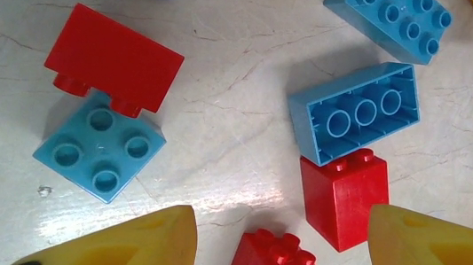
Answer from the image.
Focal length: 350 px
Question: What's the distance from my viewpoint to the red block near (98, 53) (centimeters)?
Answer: Estimated at 9.5 cm.

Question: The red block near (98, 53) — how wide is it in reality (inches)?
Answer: Just about 0.7 in.

